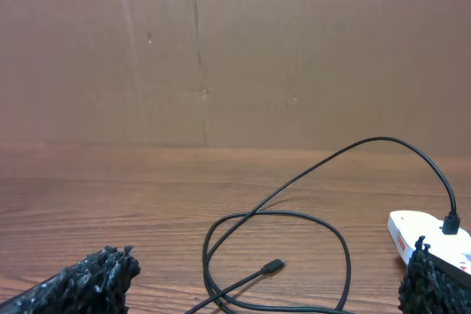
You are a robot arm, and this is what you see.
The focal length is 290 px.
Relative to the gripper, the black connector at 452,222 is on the right.
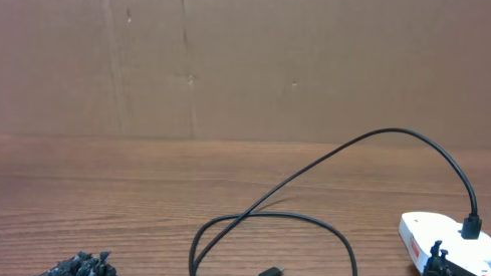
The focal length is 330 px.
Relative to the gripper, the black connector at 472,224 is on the right.
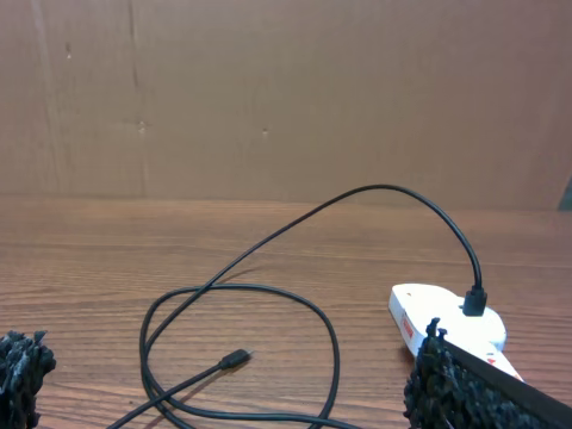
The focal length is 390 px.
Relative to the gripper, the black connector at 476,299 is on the right.
